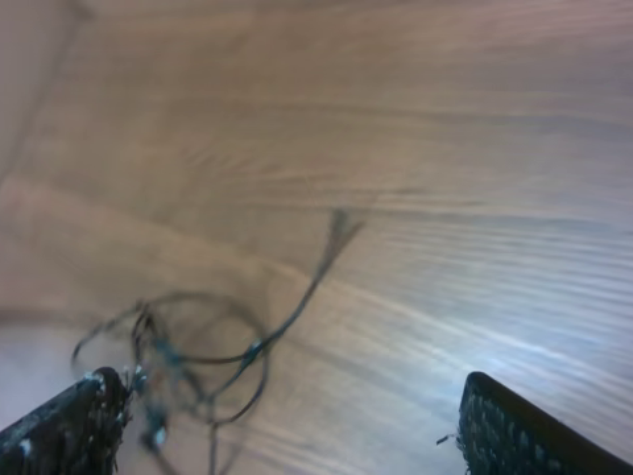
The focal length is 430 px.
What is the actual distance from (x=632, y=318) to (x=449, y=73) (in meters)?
0.30

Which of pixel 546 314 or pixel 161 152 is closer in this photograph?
pixel 546 314

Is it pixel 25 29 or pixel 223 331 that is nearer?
pixel 223 331

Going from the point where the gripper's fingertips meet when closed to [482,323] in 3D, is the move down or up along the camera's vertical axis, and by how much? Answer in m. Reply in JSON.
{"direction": "down", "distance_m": 0.045}

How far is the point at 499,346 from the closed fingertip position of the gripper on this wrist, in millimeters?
341

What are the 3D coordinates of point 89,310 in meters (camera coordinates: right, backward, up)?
(-0.341, -0.627, -0.110)

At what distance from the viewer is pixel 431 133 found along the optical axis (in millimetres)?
476

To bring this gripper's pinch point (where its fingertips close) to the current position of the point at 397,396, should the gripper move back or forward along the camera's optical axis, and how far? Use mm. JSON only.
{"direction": "forward", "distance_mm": 315}

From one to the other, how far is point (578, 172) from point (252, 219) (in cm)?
35.7

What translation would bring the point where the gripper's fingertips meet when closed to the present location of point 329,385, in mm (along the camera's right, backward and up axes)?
(16, -345, -118)

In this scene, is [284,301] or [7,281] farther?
[7,281]

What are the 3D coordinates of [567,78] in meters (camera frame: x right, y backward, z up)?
(0.250, -0.431, 0.159)

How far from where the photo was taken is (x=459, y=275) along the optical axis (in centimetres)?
41.9

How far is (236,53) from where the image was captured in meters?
0.66

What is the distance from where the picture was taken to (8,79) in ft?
2.72

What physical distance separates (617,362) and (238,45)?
2.048ft

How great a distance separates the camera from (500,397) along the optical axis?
0.08 m

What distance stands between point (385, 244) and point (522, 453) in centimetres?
39.2

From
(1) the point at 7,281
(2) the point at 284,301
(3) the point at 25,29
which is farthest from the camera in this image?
(3) the point at 25,29

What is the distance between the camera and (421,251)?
0.44 m

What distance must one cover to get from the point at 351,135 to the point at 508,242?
220 mm

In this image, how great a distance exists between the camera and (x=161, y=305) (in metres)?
0.57

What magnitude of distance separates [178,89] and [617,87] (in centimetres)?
59.2

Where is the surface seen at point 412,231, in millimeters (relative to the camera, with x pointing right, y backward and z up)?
(100, -452, 6)

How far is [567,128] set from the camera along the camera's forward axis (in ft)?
1.37

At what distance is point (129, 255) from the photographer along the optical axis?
0.62 meters

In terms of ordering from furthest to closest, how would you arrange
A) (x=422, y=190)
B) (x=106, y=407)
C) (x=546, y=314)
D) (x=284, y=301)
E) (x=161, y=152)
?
1. (x=161, y=152)
2. (x=284, y=301)
3. (x=422, y=190)
4. (x=546, y=314)
5. (x=106, y=407)
